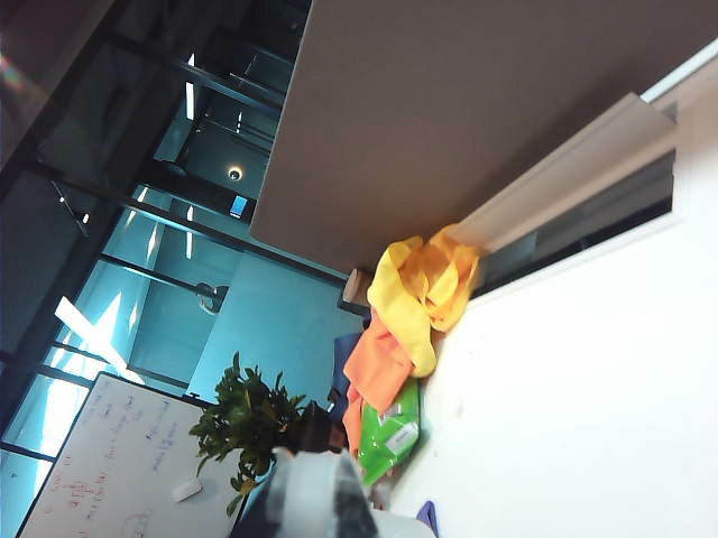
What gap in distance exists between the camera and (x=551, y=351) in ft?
1.689

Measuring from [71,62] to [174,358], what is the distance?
2.658m

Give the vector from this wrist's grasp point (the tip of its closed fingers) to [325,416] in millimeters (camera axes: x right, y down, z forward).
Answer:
(-63, 235, 834)

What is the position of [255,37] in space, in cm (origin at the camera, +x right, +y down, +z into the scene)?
(-107.8, -225.0, 501.4)

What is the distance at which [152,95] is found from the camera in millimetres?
4750

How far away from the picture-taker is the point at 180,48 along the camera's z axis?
463.1 centimetres

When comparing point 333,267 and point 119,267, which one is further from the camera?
point 119,267

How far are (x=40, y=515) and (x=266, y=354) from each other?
4.237 feet

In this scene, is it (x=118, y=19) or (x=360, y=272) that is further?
(x=118, y=19)

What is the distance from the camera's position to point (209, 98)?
5.457 meters

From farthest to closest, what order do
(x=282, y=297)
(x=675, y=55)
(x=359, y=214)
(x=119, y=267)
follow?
(x=119, y=267) → (x=282, y=297) → (x=359, y=214) → (x=675, y=55)

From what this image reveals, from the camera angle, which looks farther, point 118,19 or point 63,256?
point 63,256

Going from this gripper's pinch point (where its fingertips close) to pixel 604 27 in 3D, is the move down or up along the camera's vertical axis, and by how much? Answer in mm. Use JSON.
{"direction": "up", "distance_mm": 241}

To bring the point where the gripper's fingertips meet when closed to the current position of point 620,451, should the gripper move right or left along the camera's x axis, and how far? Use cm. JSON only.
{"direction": "right", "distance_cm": 20.2}

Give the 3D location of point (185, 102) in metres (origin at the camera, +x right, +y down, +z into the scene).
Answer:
(-1.872, -1.718, 5.337)

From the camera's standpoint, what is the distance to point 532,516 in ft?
1.491

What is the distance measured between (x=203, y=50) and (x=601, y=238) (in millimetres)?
5040

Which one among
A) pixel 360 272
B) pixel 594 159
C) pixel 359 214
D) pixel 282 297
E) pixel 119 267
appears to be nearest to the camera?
pixel 594 159

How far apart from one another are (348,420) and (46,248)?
3737 mm

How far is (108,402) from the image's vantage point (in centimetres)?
244.3

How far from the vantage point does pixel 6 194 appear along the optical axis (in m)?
2.980

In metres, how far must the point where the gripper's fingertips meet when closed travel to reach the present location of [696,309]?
0.370

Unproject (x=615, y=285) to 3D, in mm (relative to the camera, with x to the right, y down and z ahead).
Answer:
(225, 16, 461)

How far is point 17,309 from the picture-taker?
3604mm

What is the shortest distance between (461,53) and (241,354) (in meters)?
2.757

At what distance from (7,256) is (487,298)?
3562 millimetres

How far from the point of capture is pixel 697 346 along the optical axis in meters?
0.358
